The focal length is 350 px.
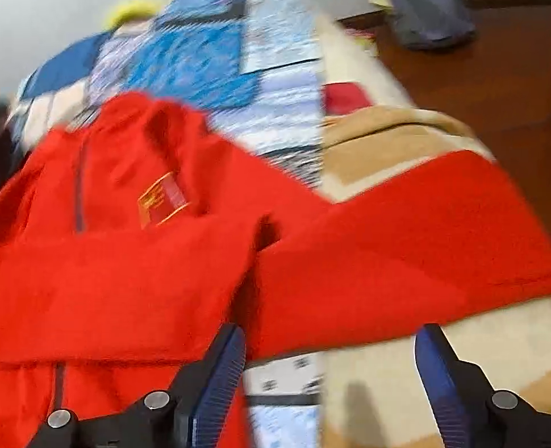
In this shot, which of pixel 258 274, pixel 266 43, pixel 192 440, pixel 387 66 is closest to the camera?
pixel 192 440

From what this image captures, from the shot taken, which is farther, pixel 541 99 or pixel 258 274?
pixel 541 99

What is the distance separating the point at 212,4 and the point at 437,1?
3.078 ft

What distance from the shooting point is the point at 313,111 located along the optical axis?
368 millimetres

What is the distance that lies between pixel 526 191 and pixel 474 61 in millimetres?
633

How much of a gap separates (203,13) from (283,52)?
20.2 cm

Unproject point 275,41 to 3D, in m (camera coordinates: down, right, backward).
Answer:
(-0.289, -0.009, -0.502)

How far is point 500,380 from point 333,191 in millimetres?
178

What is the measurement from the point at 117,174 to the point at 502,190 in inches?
14.01

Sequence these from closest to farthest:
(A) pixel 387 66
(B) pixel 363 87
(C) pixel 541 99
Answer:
(B) pixel 363 87, (C) pixel 541 99, (A) pixel 387 66

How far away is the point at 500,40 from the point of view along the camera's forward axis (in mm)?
1092

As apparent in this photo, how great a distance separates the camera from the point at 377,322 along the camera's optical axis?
0.192 meters

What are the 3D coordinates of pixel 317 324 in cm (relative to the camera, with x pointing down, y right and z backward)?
(6.0, 2.4, -20.1)

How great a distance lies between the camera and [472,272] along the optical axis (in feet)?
0.635

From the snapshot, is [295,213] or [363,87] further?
[363,87]

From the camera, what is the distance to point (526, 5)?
1216mm

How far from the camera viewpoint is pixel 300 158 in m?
0.302

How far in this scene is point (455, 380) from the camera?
0.239ft

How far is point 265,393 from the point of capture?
0.192 metres

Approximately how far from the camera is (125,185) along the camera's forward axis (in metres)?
0.325

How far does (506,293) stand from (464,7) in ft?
4.548

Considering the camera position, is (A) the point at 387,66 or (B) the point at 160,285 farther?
(A) the point at 387,66

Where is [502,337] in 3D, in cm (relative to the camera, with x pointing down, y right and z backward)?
(6.5, 13.0, -16.4)
